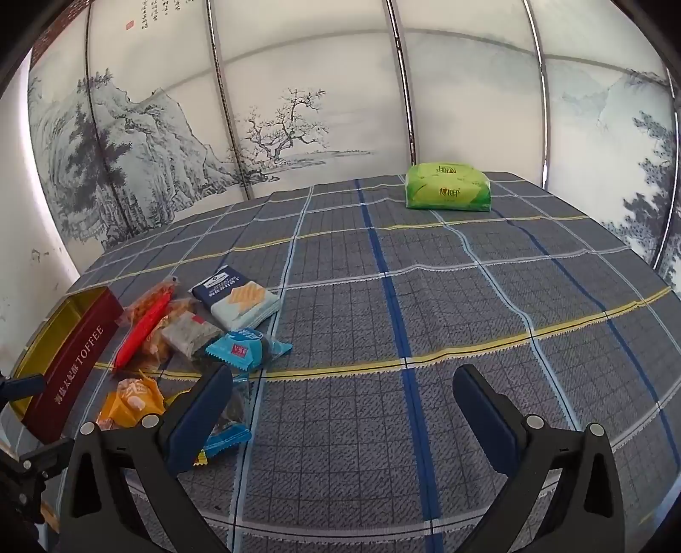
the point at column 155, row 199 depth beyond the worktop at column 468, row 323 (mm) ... 492
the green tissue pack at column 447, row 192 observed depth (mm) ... 349
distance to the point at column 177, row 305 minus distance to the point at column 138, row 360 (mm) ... 42
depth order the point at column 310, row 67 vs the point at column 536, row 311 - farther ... point at column 310, row 67
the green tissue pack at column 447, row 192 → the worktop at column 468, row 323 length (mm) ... 242
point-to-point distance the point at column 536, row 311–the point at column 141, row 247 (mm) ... 765
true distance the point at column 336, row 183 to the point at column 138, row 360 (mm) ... 538
